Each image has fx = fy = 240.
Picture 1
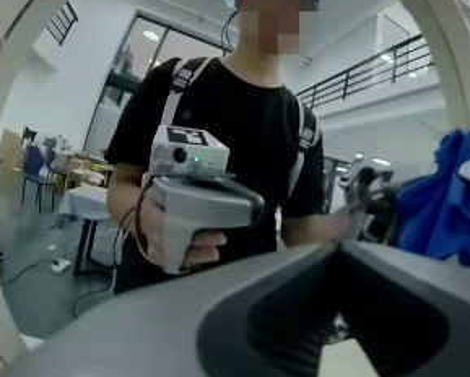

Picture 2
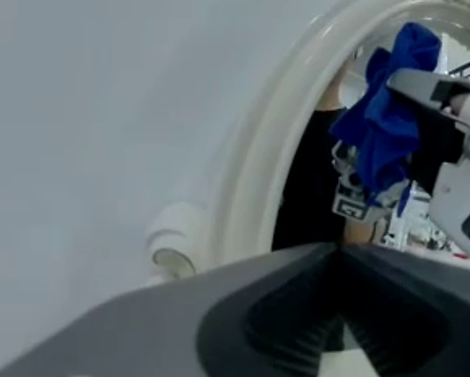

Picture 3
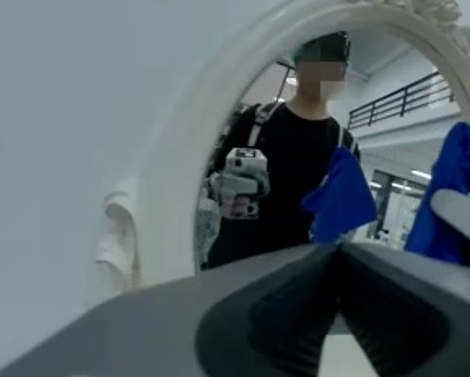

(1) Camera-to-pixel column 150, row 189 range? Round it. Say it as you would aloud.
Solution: ten inches
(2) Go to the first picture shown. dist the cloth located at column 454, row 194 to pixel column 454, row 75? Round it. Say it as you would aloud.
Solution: six inches
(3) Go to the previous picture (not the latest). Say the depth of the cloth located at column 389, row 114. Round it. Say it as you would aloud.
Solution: seven inches
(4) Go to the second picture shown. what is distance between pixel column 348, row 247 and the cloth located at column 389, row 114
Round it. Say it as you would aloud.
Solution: six inches
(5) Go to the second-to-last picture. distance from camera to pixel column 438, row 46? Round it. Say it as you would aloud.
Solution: six inches
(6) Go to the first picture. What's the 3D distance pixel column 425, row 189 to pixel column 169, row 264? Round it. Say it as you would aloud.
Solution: eleven inches
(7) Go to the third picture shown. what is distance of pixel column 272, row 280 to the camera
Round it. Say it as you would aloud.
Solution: three inches
